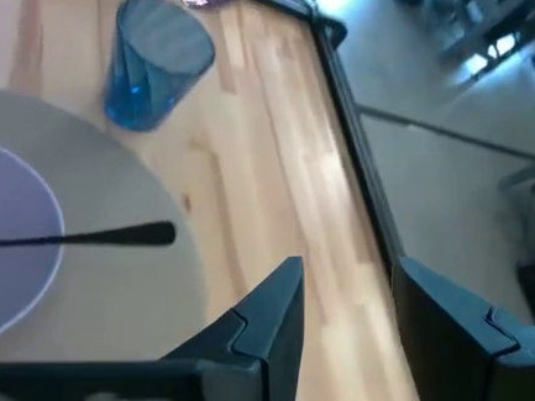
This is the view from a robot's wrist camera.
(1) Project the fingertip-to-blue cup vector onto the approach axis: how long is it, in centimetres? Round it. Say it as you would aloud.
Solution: thirty-three centimetres
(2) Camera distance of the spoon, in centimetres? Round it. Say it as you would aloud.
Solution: twenty-eight centimetres
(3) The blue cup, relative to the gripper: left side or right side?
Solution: left
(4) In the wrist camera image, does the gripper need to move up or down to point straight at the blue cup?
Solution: up
